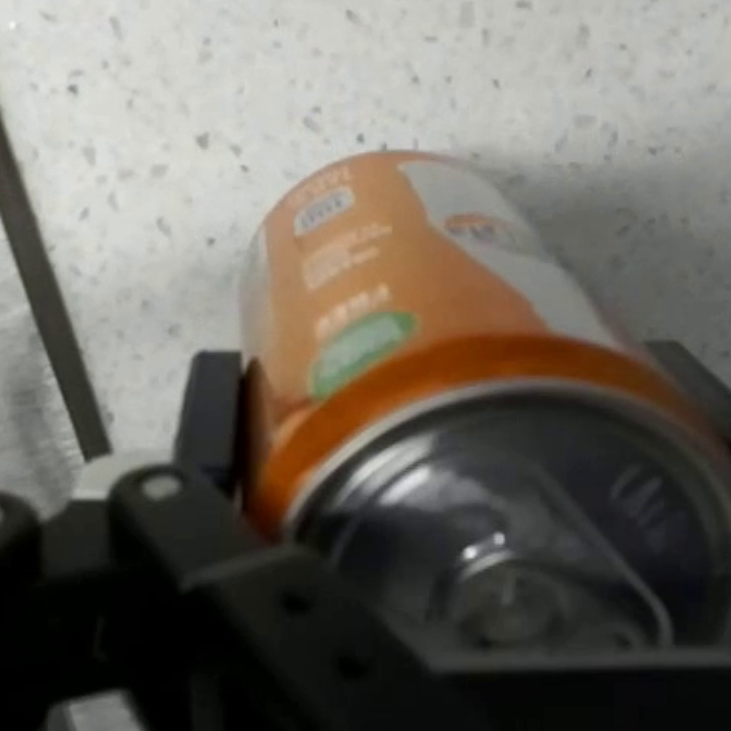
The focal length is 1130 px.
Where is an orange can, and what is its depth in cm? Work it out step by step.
Position in the image: (490, 459)
Opposite edges: (247, 401), (687, 397)
Apparent size = sqrt((687 - 247)**2 + (401 - 397)**2) = 440 px
Physical size ~ 5.2 cm
Depth = focal length * physical size / apparent size = 1130 * 5.2 / 440 = 13.4 cm
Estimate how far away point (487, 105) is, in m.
0.218
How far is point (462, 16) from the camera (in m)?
0.213
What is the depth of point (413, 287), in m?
0.140
